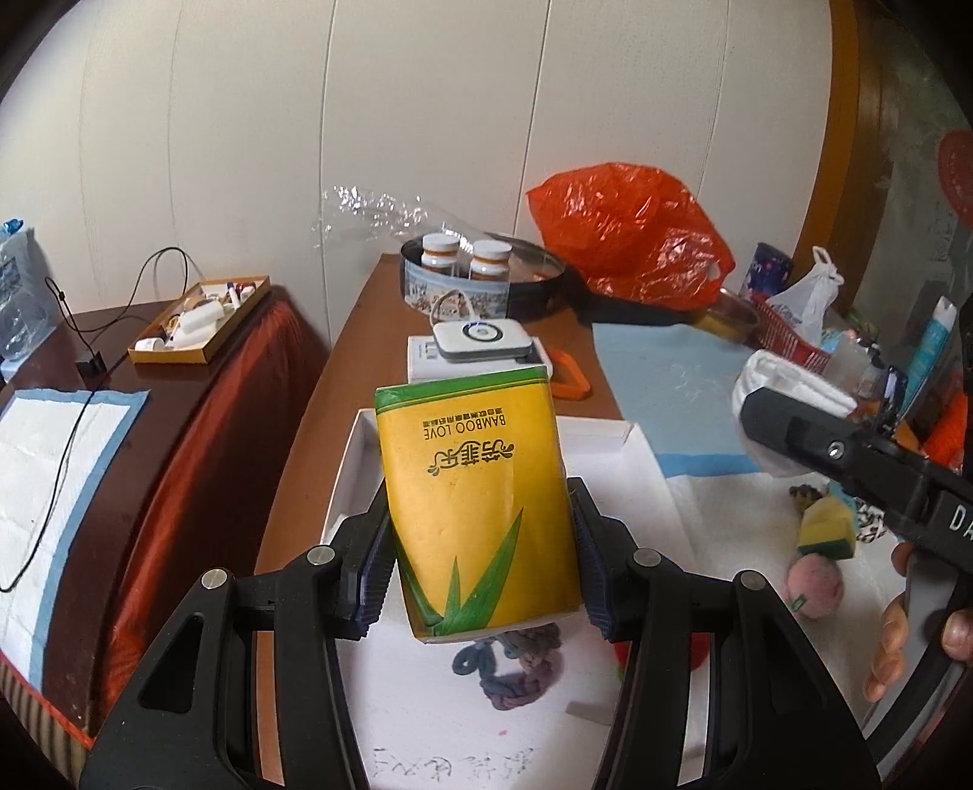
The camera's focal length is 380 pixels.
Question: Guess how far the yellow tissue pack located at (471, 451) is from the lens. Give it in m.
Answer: 0.095

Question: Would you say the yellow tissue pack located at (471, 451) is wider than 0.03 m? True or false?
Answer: True

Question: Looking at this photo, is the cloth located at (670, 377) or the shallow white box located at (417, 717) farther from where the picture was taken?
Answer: cloth

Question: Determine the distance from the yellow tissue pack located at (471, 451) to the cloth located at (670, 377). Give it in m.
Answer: 0.464

